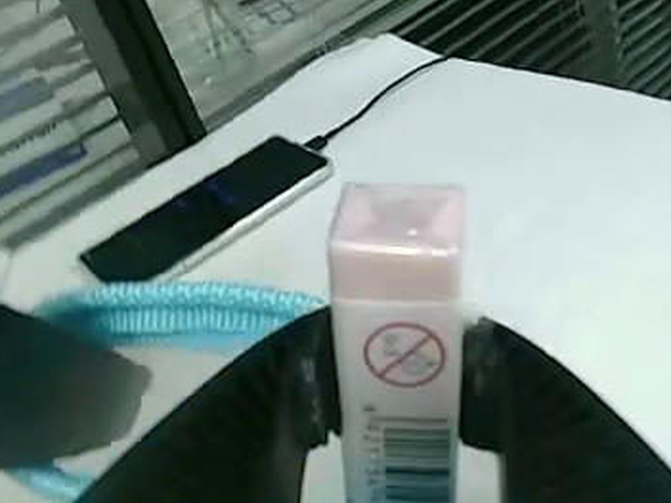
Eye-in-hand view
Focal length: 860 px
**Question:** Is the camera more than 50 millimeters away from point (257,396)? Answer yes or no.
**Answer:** yes

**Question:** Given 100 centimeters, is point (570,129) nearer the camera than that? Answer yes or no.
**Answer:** yes

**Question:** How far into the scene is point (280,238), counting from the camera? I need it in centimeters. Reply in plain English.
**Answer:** Along the camera's viewing axis, point (280,238) is 53.6 centimeters out.

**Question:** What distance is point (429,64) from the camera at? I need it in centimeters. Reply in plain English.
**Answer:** Measured from the camera, point (429,64) is 64.1 centimeters away.

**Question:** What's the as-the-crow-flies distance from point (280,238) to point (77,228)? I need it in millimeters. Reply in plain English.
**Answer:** The real-world distance between point (280,238) and point (77,228) is approximately 180 millimeters.

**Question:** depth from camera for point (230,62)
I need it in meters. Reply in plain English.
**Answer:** The distance between the lens and point (230,62) is 0.849 meters.

